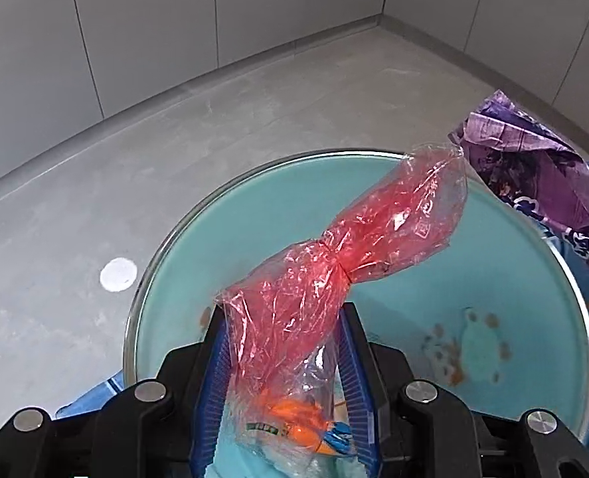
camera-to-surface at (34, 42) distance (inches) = 28
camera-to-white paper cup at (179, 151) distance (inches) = white paper cup not visible
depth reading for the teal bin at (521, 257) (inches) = 8
